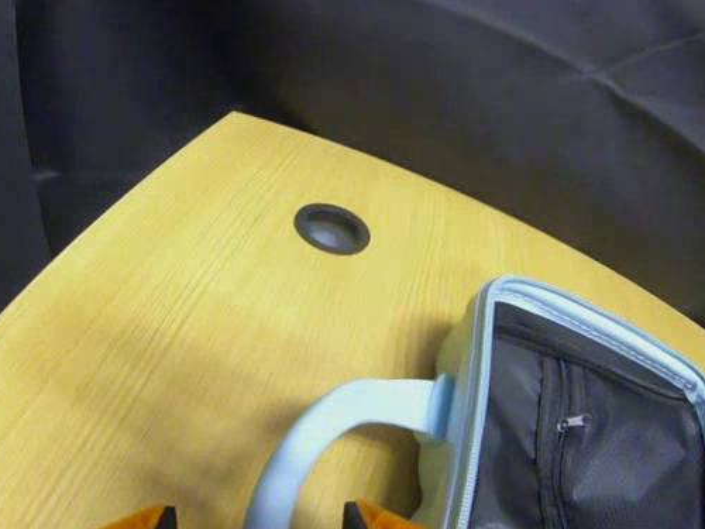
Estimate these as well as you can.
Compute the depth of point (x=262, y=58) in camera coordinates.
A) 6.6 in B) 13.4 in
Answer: B)
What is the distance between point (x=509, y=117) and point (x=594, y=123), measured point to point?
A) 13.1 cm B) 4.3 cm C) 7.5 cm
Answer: C)
